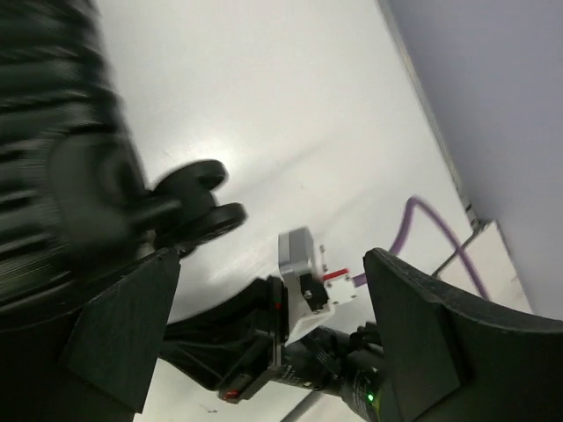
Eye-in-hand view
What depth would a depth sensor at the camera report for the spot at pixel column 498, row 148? 22.6 in
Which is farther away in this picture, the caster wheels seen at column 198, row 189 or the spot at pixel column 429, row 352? the caster wheels seen at column 198, row 189
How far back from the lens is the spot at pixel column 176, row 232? 7.2 in
